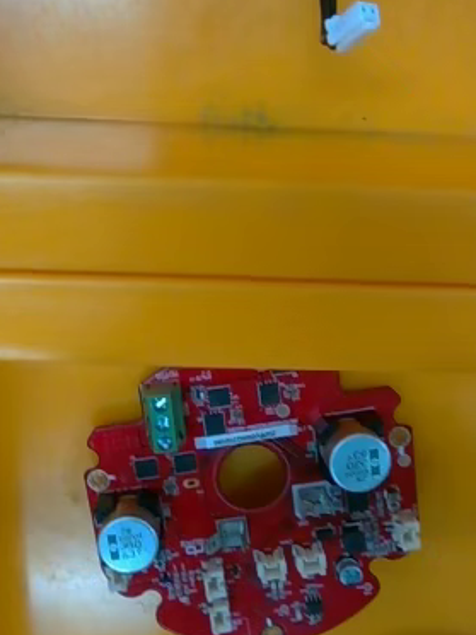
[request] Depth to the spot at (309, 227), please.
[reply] In this image, the depth of the spot at (309, 227) is roughly 106mm.
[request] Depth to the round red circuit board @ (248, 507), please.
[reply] In this image, the depth of the round red circuit board @ (248, 507) is roughly 190mm.
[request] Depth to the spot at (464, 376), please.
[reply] In this image, the depth of the spot at (464, 376) is roughly 189mm.
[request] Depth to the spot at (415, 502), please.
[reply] In this image, the depth of the spot at (415, 502) is roughly 190mm.
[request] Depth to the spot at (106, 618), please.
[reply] In this image, the depth of the spot at (106, 618) is roughly 207mm.
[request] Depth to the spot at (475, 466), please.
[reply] In this image, the depth of the spot at (475, 466) is roughly 198mm.
